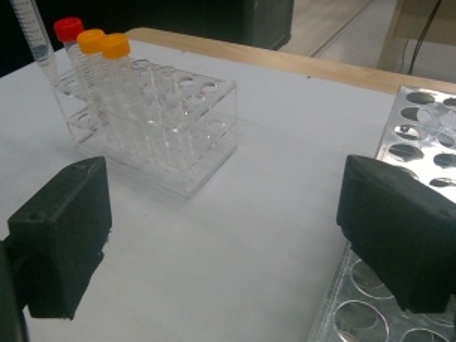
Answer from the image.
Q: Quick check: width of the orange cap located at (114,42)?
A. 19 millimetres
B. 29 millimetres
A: A.
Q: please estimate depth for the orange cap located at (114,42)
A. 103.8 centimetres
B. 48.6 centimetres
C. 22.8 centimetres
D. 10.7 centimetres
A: C.
